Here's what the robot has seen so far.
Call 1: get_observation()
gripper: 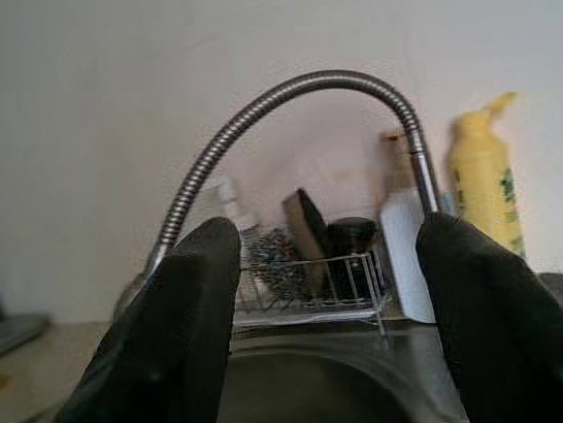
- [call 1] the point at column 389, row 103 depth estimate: 32.3 centimetres
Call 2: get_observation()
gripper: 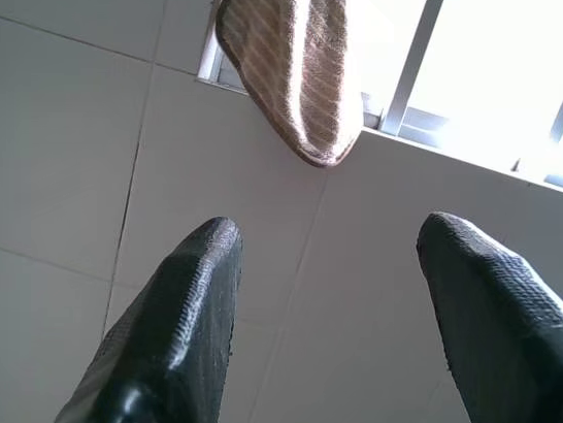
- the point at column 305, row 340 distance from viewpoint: 46.7 centimetres
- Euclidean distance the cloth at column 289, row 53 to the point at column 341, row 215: 16.3 centimetres
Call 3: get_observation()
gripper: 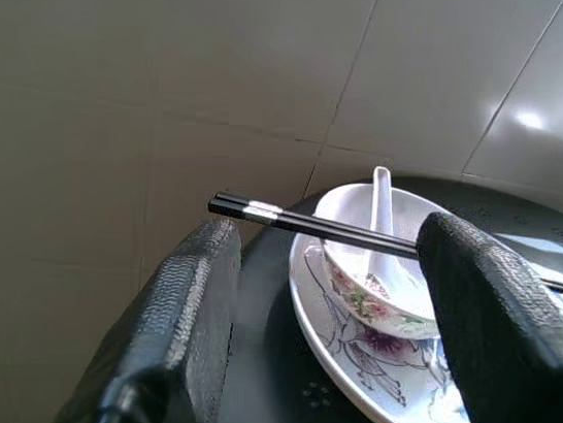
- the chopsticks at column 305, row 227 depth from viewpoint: 25.8 centimetres
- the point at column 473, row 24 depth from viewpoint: 40.3 centimetres
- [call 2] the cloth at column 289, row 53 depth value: 37.0 centimetres
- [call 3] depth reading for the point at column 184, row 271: 7.1 centimetres
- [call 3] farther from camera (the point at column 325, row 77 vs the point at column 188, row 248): The point at column 325, row 77
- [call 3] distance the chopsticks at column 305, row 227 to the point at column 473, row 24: 30.1 centimetres
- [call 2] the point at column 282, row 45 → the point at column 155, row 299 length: 34.9 centimetres
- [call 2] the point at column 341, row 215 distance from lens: 42.0 centimetres
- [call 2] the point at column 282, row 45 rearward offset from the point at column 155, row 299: 30.8 centimetres
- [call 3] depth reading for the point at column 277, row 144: 46.6 centimetres
